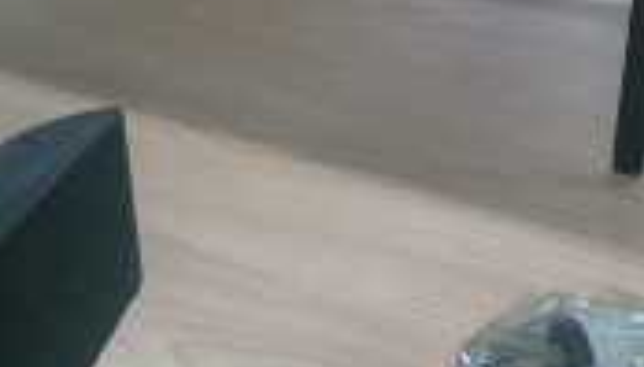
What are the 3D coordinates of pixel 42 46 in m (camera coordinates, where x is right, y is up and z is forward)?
(-0.201, 0.101, 0.609)

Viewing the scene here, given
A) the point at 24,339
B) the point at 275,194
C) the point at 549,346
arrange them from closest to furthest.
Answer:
1. the point at 24,339
2. the point at 549,346
3. the point at 275,194

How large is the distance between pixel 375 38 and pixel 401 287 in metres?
0.247

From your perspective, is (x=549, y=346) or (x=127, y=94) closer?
(x=549, y=346)

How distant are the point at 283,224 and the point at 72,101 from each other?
0.200 m

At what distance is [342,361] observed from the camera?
1.149 feet

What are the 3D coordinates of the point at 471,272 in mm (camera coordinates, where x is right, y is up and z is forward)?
(71, -41, 381)

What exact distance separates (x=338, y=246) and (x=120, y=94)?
0.705 ft

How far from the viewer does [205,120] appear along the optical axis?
509mm

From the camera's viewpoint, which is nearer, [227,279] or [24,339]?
[24,339]

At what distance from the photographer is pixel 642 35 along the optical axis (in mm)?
376

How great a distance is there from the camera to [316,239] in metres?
0.412

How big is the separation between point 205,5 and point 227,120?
6.89 inches

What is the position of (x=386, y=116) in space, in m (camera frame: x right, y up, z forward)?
(0.040, 0.041, 0.492)

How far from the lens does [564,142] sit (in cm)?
45.3

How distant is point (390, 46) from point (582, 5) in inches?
6.22

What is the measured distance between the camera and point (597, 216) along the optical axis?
1.316ft

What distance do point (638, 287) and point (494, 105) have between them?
165 millimetres

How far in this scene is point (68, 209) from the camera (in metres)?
0.085

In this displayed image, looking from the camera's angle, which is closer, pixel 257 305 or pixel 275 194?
pixel 257 305

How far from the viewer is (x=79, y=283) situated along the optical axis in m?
0.089

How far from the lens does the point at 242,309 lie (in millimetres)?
380

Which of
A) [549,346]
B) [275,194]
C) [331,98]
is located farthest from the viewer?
[331,98]
